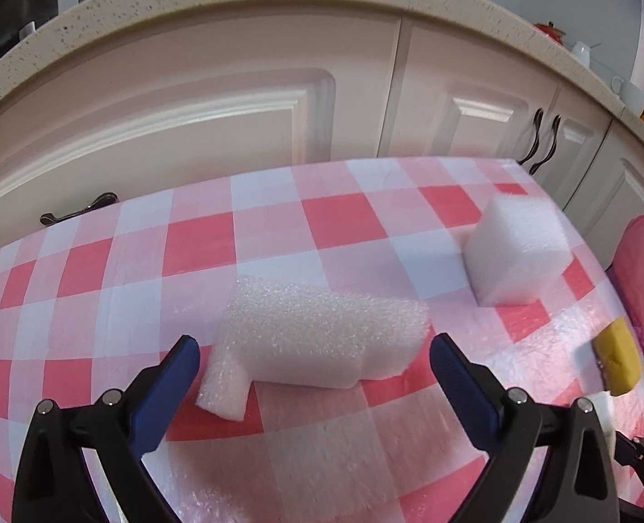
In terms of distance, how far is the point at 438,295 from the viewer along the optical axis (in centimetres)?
18.2

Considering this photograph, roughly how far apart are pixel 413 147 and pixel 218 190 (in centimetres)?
22.5

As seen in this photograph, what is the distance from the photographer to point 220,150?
0.245 metres

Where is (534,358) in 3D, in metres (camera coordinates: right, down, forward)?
(0.155, 0.071, 0.151)

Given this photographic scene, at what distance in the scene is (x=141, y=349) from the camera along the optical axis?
0.470ft

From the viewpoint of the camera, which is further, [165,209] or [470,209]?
[470,209]

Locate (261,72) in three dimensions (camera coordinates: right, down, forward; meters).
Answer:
(-0.050, -0.161, 0.196)

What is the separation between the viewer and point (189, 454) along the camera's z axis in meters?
0.110

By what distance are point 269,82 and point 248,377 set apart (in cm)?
22.9

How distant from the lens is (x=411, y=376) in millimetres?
147

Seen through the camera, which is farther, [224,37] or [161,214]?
[161,214]

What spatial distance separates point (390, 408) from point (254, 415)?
0.241ft

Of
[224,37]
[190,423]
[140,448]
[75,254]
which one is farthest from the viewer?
[75,254]

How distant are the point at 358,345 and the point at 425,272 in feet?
0.350

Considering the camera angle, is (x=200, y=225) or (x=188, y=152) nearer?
(x=200, y=225)

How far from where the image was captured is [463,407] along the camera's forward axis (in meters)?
0.082

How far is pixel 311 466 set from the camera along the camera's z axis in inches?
4.51

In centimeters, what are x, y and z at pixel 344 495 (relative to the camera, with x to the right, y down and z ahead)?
(1.3, 11.9, 10.5)

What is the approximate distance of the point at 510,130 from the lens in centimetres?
30.4

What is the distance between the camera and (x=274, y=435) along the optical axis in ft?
0.405

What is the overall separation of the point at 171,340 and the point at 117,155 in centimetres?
19.7

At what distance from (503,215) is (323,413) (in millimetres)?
156

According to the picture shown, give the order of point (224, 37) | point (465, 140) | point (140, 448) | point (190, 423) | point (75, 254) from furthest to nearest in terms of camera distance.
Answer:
point (465, 140) > point (75, 254) > point (224, 37) > point (190, 423) > point (140, 448)
